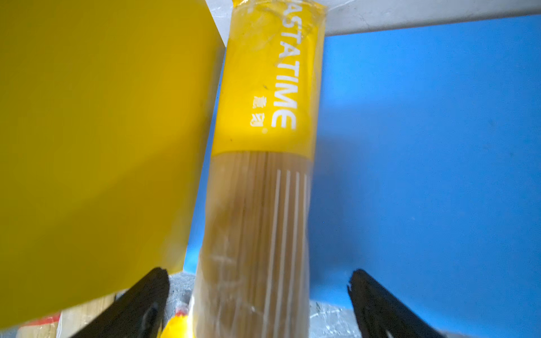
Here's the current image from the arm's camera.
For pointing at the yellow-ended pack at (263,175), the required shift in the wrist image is up.
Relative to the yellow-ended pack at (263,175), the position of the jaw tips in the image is lower.
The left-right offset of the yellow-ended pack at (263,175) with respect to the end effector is 0.4 centimeters to the right.
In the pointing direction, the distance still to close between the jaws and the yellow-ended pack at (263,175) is 4.1 centimeters.
